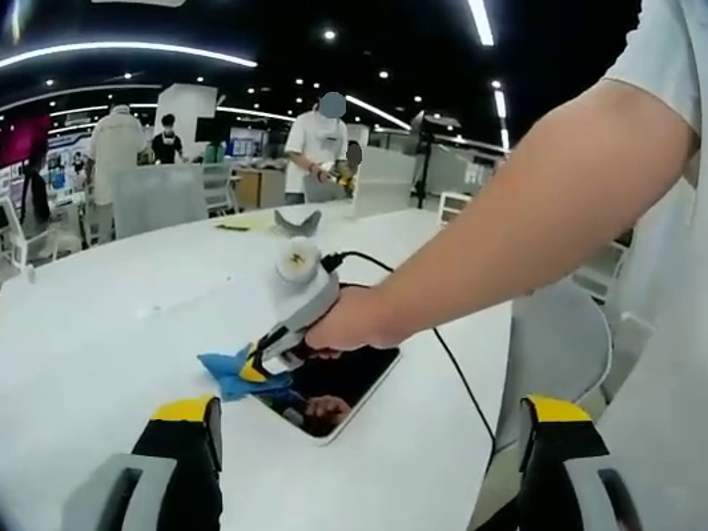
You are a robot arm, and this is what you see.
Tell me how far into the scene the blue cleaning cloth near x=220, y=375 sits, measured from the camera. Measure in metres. about 0.327 m
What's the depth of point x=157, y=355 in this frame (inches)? about 13.6 in
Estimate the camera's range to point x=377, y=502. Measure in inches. about 8.2 in
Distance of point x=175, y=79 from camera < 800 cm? yes
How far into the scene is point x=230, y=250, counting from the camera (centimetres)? about 79.9 cm
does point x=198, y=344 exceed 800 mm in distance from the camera no
